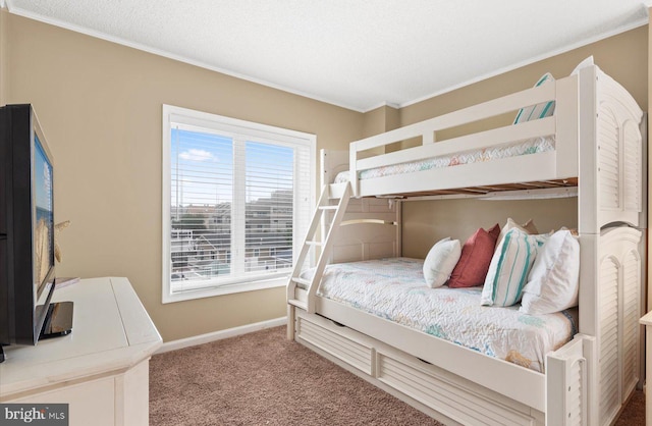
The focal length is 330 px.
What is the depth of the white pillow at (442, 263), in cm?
210.1
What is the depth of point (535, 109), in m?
1.781
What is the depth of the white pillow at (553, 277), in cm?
148.2
